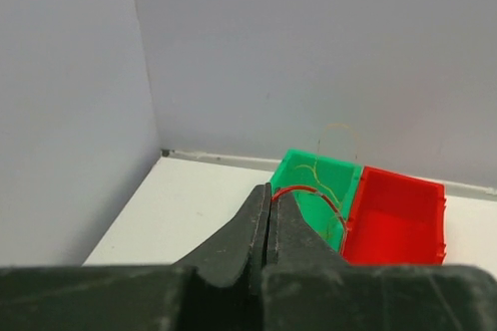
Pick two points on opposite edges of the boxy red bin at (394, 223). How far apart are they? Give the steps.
Actual size ≈ 12.8 cm
Opposite edges: (349, 215), (443, 215)
Size in the image = 443 - 349 = 94 px
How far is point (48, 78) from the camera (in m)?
0.448
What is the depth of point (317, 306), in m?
0.032
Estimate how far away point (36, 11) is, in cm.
41.8
